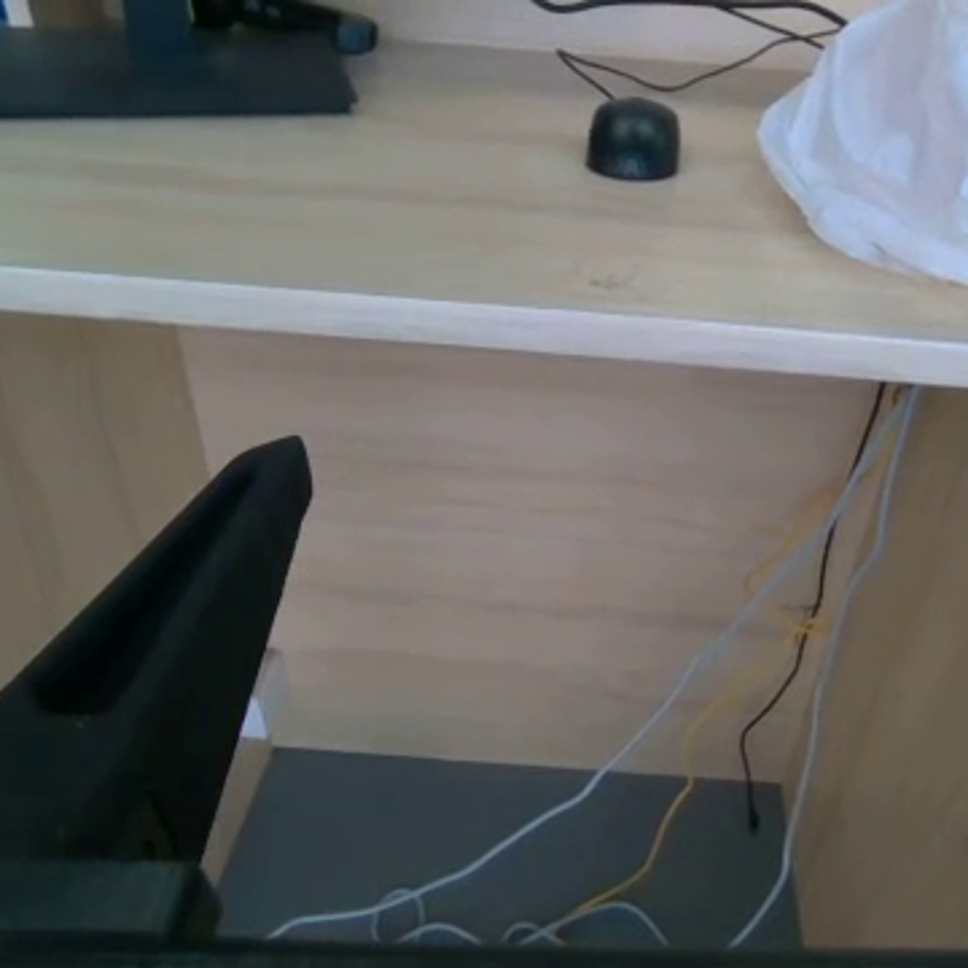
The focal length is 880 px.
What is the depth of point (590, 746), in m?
1.209
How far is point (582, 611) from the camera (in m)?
1.048
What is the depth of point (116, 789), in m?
0.075
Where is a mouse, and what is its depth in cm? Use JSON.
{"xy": [633, 133], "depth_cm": 46.1}
